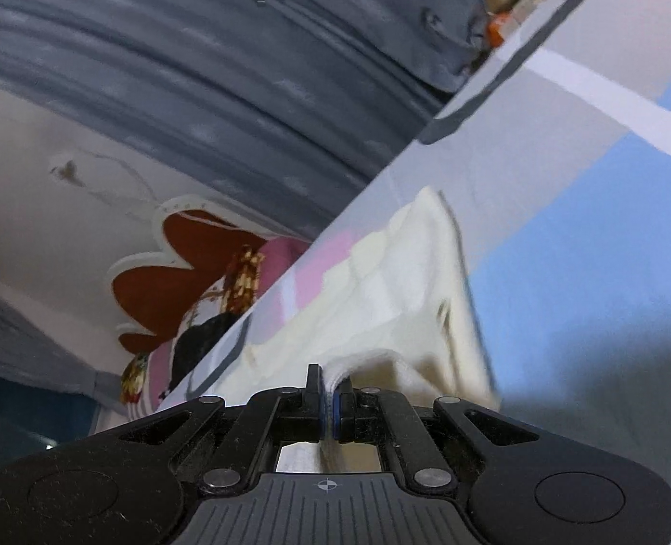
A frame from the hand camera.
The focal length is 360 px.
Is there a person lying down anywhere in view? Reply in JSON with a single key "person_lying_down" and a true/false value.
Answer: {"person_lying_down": false}
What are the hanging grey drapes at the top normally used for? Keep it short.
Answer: covering a window
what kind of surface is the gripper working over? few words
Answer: a bed with a patterned sheet
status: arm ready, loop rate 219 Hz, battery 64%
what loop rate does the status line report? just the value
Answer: 219 Hz
Along the viewing direction, how far away is the surface at (x=347, y=89)? No need to be exact. Tell me briefly.
Answer: The surface at (x=347, y=89) sits 42 in from the camera.
Of the bedsheet at (x=592, y=243) and the surface at (x=496, y=104), which is a longer way from the camera? Answer in a sentence.
Answer: Ranking the bedsheet at (x=592, y=243) and the surface at (x=496, y=104) by depth, the farther comes out as the surface at (x=496, y=104).
